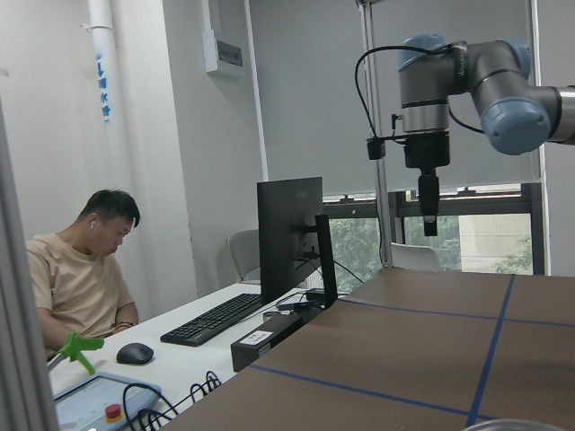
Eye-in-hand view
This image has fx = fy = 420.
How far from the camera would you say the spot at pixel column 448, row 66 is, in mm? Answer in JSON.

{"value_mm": 660}

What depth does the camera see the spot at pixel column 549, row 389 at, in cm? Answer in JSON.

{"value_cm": 65.9}

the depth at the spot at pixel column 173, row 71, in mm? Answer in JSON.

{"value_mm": 2146}

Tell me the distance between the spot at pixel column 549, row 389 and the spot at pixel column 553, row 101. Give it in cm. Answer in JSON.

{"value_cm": 44.5}

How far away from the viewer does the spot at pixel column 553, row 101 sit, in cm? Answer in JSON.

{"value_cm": 58.9}

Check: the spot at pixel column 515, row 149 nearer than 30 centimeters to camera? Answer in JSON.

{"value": false}

